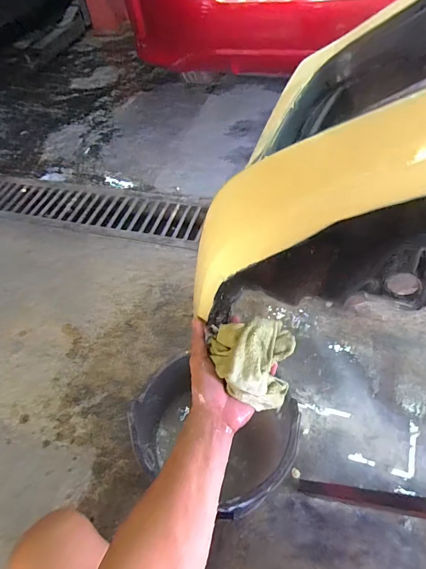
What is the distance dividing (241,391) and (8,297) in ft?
3.769

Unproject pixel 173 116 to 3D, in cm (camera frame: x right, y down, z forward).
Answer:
(-22.3, -94.6, 201.4)

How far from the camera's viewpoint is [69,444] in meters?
0.907

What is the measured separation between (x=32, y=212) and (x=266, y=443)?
4.472 feet

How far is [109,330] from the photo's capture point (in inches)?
43.11

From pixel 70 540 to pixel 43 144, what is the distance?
1.928 metres

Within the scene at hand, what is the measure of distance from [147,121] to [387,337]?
1684mm

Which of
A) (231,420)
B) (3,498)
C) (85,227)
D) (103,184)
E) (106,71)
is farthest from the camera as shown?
(106,71)

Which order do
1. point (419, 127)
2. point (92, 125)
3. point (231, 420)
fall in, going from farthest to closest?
point (92, 125), point (231, 420), point (419, 127)

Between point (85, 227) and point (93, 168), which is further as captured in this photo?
point (93, 168)

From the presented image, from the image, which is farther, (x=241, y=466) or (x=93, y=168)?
(x=93, y=168)

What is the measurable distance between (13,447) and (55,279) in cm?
58.0

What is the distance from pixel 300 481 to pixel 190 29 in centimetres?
184.7

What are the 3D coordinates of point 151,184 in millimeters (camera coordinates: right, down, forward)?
(-277, -447, 1595)

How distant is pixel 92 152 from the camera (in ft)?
5.853

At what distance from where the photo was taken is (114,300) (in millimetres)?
1177

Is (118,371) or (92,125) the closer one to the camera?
(118,371)

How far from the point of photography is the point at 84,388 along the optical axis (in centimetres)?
98.7

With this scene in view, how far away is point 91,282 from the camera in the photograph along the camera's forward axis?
4.098 feet

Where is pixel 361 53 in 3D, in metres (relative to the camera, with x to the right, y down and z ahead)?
(0.166, -0.259, 0.399)

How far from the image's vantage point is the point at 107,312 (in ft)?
3.753

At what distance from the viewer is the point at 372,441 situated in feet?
2.820

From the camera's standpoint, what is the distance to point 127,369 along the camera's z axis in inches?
40.03
